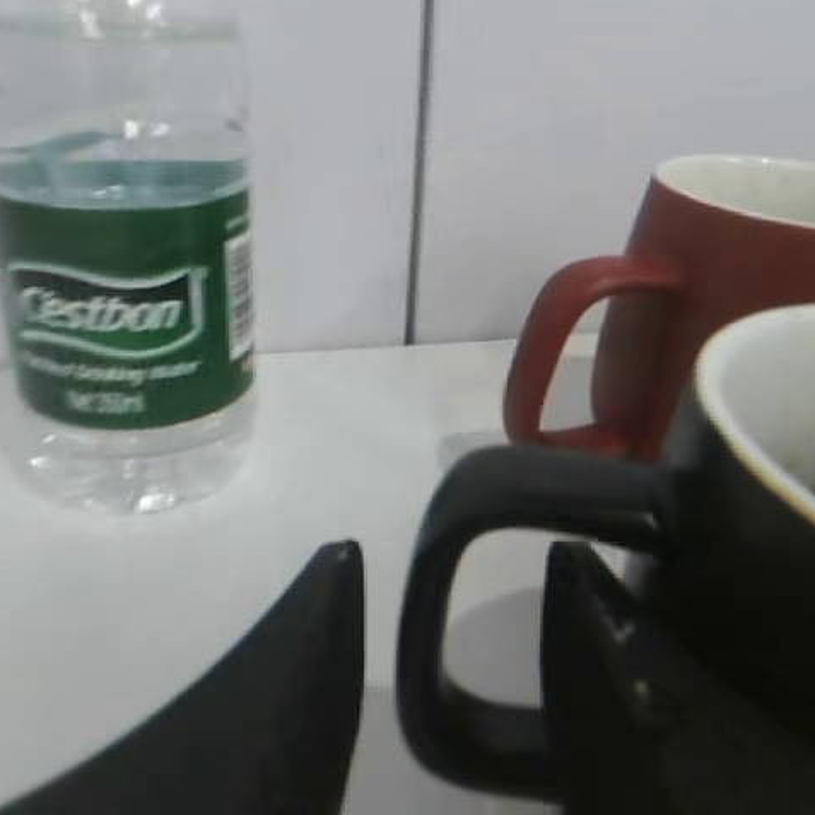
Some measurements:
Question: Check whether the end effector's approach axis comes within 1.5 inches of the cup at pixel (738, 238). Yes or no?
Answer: No.

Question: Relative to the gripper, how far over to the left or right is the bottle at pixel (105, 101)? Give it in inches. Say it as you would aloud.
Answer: Three inches left.

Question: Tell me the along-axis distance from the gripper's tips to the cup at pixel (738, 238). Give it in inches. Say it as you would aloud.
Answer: Four inches.

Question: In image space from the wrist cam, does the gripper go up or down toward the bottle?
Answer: Up.

